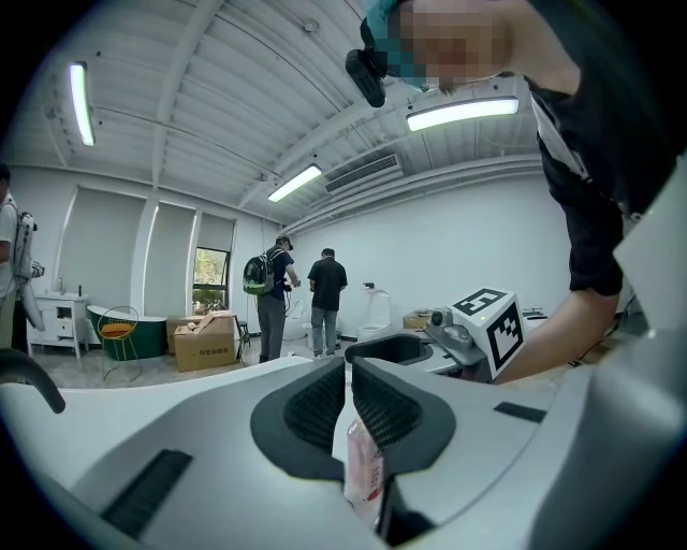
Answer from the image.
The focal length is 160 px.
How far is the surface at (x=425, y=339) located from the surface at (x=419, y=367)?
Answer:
0.07 metres
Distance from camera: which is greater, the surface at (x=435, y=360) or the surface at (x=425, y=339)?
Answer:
the surface at (x=425, y=339)
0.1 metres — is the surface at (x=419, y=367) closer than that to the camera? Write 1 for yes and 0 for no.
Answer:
0
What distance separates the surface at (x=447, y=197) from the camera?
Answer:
2.32 metres
